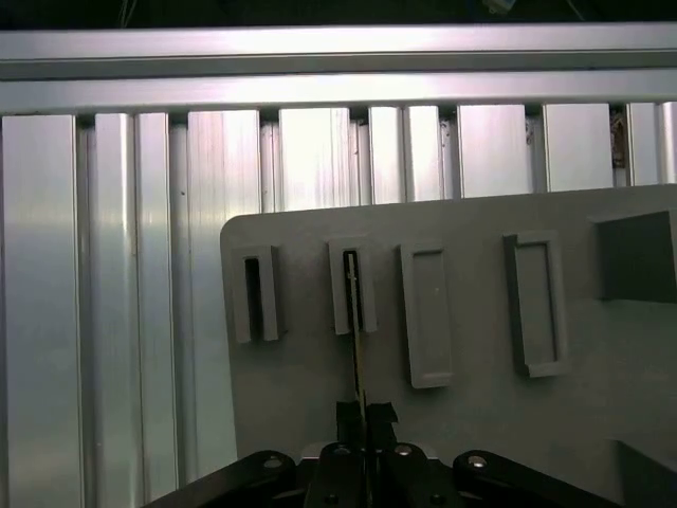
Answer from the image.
Q: What is the true 3D distance from the spot at (450, 436) to the grey holder plate at pixel (476, 407)?
A: 1.6 cm
Q: What's the range from the camera to the grey holder plate at pixel (476, 407)?
A: 17.3 cm
Q: what is distance of the spot at (560, 430) to the camera
A: 17.4 cm
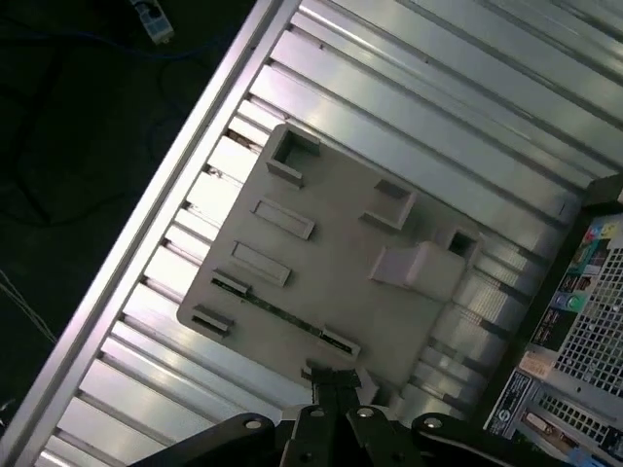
Q: What is the true 3D distance from the grey fixture plate at pixel (330, 252) to the spot at (334, 264)?
A: 1.1 cm
Q: What's the range from the camera to the grey fixture plate at pixel (330, 252)?
A: 35.0 cm
Q: what is distance of the spot at (334, 264) to the camera
A: 35.0 cm
